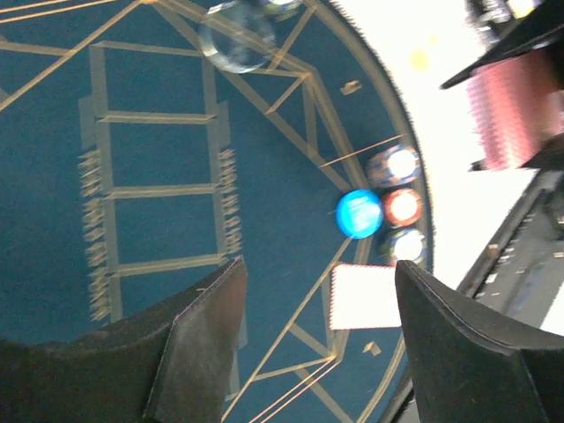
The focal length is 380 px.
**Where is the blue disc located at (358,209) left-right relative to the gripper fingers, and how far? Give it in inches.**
right 1.3

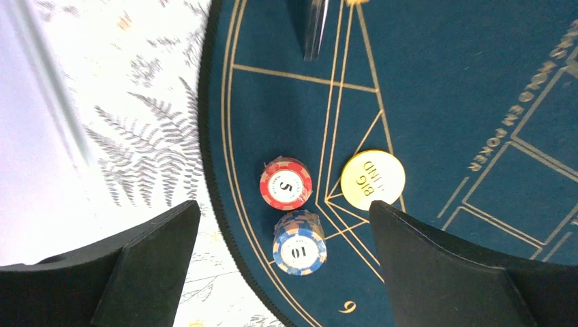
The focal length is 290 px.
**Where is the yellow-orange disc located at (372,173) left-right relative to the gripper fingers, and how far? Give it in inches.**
right 2.6

